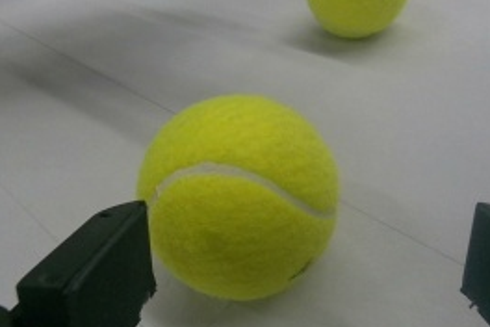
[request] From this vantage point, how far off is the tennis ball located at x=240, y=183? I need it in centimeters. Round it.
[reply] 11 cm
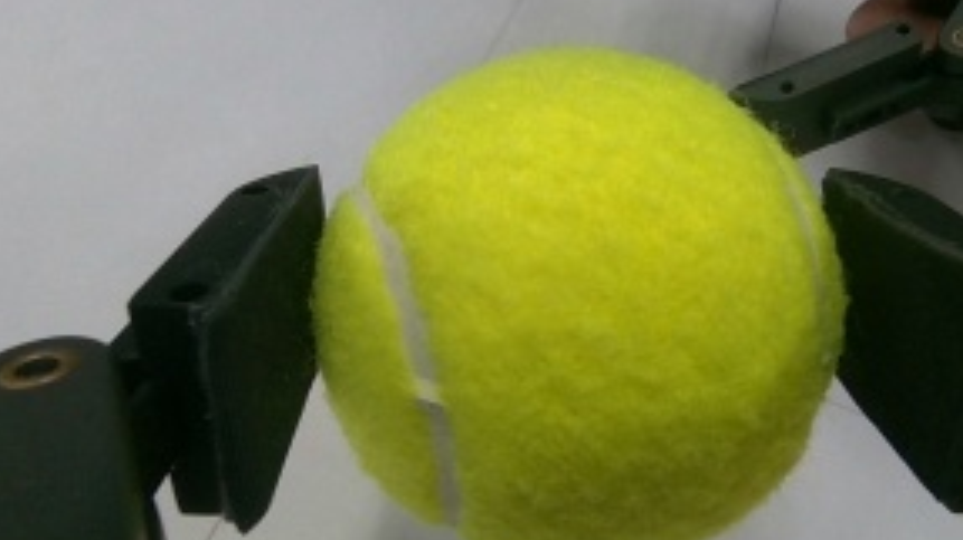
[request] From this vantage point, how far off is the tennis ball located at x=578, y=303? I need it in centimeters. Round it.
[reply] 6 cm
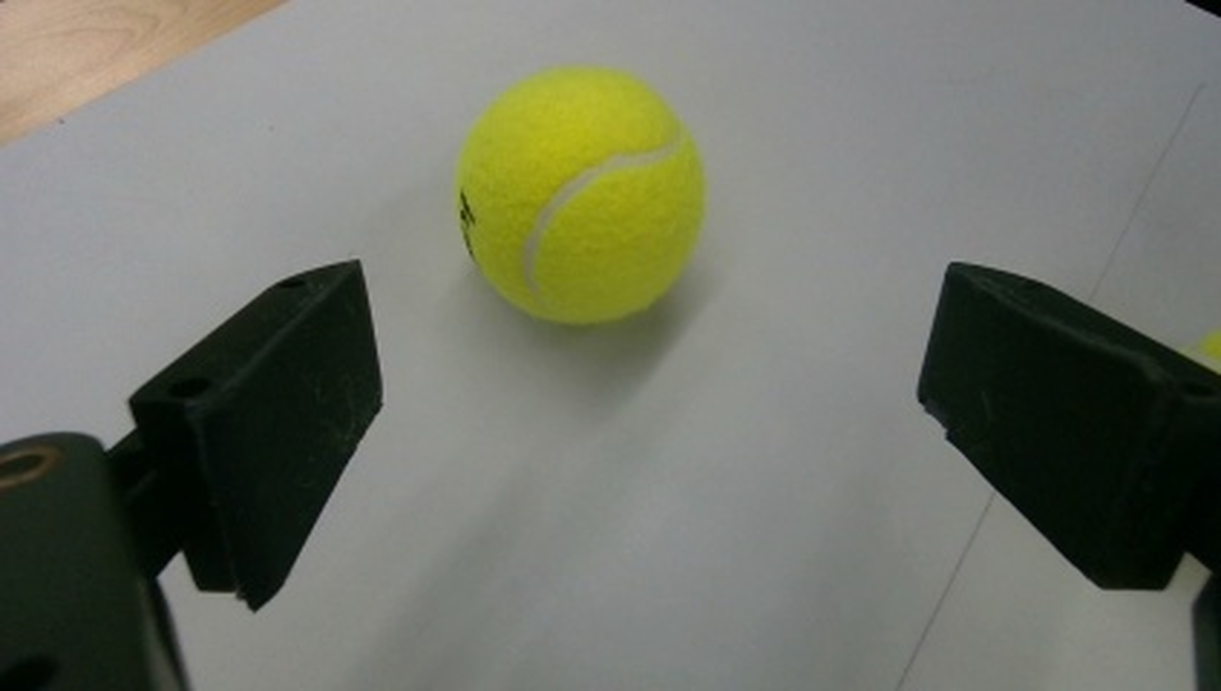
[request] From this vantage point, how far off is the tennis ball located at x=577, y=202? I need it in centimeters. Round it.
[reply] 14 cm
